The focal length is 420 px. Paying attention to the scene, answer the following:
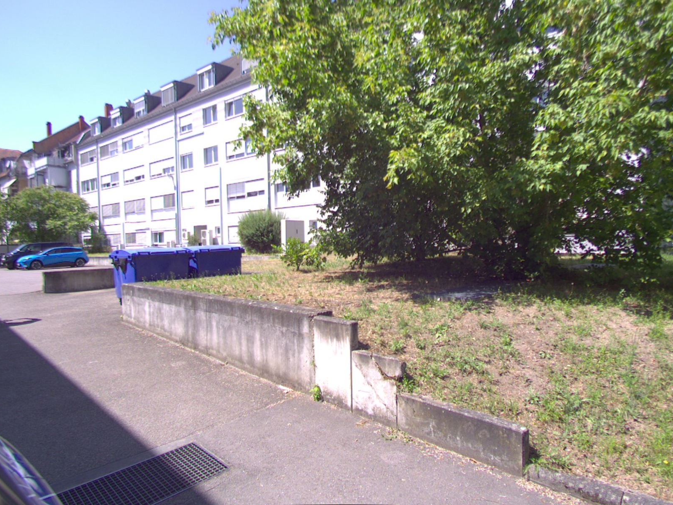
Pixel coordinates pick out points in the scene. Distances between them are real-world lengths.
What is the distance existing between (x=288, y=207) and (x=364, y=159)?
65.0ft

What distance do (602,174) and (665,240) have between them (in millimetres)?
1095

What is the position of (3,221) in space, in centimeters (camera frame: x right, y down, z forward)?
(-3139, -288, 4041)

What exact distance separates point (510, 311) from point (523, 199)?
1548mm

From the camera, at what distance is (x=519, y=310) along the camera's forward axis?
14.2 ft

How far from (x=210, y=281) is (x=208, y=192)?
90.5ft

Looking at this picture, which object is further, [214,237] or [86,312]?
[214,237]

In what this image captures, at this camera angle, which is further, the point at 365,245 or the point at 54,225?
the point at 54,225

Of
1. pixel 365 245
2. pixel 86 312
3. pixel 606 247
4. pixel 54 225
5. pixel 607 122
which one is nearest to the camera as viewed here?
pixel 607 122

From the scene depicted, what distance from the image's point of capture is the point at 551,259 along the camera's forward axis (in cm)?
630

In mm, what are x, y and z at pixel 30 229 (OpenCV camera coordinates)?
(-30613, -2278, 42775)

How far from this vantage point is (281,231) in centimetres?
2266

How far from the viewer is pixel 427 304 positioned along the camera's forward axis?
469 centimetres

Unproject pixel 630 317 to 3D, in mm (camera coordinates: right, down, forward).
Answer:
(3020, 647, 4240)

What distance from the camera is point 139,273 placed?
8.10 m

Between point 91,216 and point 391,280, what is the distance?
47.4 meters

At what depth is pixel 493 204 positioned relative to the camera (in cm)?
547

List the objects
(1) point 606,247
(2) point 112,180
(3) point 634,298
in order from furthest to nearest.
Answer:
(2) point 112,180 > (1) point 606,247 > (3) point 634,298

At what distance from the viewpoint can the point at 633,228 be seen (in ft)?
17.3

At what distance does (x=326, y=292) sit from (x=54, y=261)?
31788 millimetres

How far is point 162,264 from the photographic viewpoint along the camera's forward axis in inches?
332

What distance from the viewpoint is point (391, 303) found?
4.62 meters

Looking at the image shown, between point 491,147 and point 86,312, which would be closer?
point 491,147
